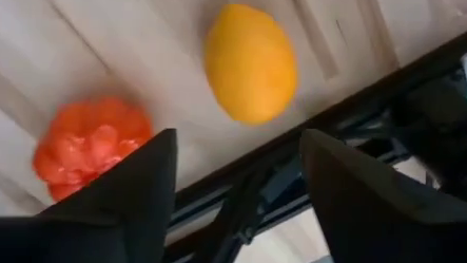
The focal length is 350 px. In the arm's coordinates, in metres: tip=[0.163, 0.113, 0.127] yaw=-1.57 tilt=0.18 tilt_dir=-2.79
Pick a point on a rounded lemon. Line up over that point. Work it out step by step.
Rounded lemon: at (248, 62)
Spot straight below the gripper: (223, 30)
Gap right in the image ≈ 0.012 m
Gap up in the image ≈ -0.013 m
Image right, in the arm's axes = (cos(yaw), sin(yaw)) = (cos(-1.57), sin(-1.57)) = (0.001, -1.000)
Image up, in the arm's axes = (-sin(yaw), cos(yaw)) = (1.000, 0.001)
Move = gap right · image right + gap up · image up = 0.012 · (0.001, -1.000) + (-0.013) · (1.000, 0.001) = (-0.013, -0.012) m
Target = tip + move = (0.163, 0.113) + (-0.013, -0.012) = (0.150, 0.101) m
Length of the move = √((-0.013)² + (-0.012)²) = 0.018 m
Already lined up (within 0.02 m)? 0.018 < 0.02, so yes
